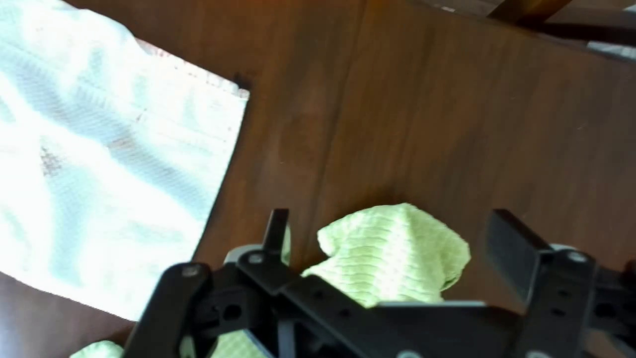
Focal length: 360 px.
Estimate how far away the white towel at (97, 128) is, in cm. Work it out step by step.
Real size ≈ 27.7 cm
Endpoints: (43, 290), (130, 34)
Apparent size = √((130 − 43)² + (290 − 34)²) = 270 px
Depth = focal length × real size / apparent size = 360 × 27.7 / 270 = 36.9 cm
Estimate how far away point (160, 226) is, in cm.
37.1
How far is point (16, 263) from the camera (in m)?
0.38
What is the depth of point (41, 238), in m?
0.37
